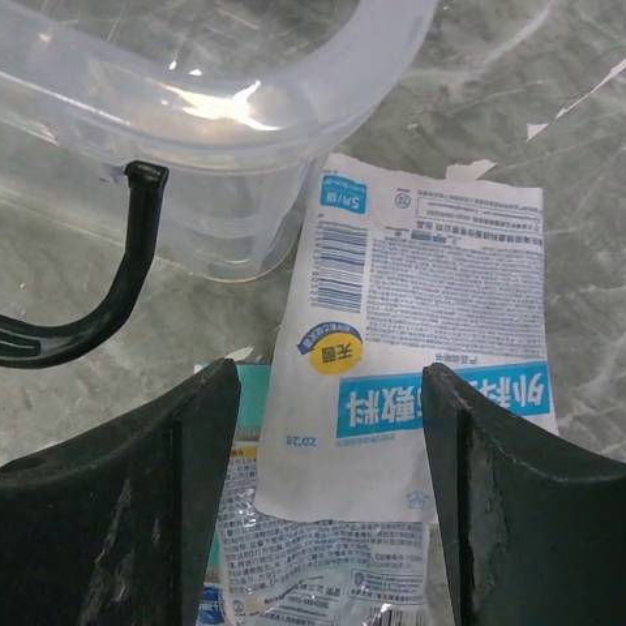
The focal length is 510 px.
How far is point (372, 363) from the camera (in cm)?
15.6
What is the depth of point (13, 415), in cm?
15.3
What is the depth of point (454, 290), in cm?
17.0
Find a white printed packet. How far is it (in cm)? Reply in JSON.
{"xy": [419, 273], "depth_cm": 16.7}
